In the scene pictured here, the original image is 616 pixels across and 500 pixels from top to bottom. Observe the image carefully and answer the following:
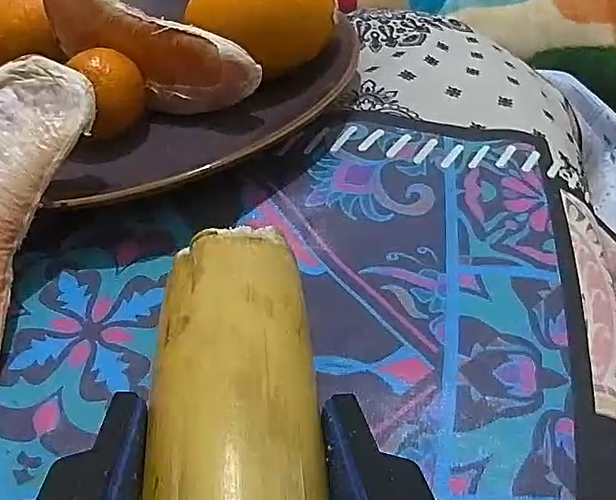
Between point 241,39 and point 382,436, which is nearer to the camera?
point 382,436

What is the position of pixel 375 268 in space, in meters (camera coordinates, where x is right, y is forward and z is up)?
(0.020, 0.170, -0.006)

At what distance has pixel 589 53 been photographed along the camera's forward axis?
41.0cm

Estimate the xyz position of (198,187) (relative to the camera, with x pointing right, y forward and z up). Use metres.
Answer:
(-0.038, 0.198, 0.022)

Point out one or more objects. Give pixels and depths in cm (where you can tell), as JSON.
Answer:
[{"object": "peeled pomelo segment", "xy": [153, 51], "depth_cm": 20.4}, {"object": "brown plate", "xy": [245, 133]}]

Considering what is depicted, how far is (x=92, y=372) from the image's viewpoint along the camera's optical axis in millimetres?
149

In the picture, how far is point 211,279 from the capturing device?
0.125m

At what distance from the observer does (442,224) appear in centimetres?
18.1

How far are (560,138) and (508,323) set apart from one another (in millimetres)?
108

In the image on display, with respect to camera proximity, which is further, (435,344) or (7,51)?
(7,51)

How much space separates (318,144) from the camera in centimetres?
20.5

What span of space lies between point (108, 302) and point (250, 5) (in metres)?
0.126

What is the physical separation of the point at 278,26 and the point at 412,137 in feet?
0.220

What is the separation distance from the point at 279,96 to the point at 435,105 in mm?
63

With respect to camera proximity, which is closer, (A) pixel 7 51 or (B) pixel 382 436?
(B) pixel 382 436

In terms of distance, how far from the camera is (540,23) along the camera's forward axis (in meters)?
0.419

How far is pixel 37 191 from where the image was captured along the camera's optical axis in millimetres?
158

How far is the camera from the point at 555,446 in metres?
0.126
